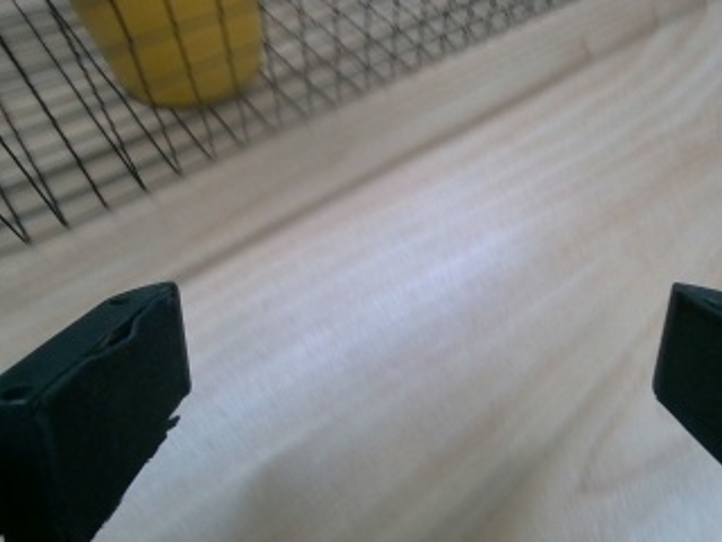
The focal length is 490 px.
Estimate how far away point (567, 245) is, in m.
0.159
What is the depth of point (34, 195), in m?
0.165
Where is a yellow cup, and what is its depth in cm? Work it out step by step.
Position in the image: (177, 44)
Opposite edges: (104, 54), (260, 54)
Span in pixels = 260 − 104 = 156 px
Actual span ≈ 5.5 cm
Distance from the camera = focal length × actual span / span in pixels = 490 × 5.5 / 156 = 17.3 cm
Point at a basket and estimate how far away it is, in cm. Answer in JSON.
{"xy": [7, 145], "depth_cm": 17.7}
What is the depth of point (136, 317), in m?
0.075
